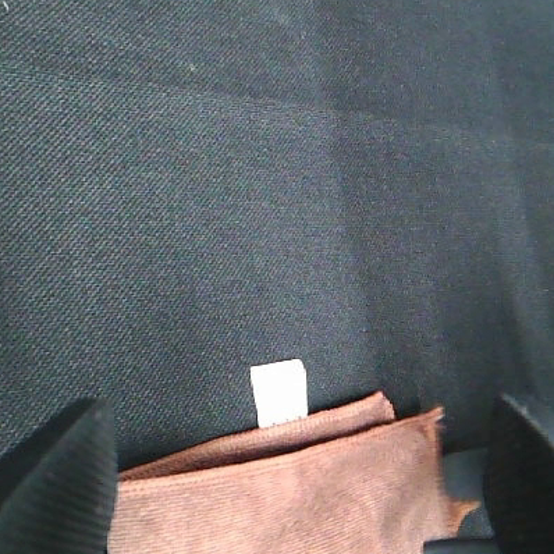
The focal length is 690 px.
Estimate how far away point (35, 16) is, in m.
0.276
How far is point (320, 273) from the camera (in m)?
0.336
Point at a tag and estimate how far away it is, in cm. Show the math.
Location: (277, 383)
Opposite edges: (275, 362), (286, 421)
Size in the image = √((286 - 275)² + (421 - 362)²) = 60 px
True size ≈ 2.6 cm
Distance = focal length · true size / size in the image = 690 · 2.6 / 60 = 29.9 cm
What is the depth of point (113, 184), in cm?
28.0
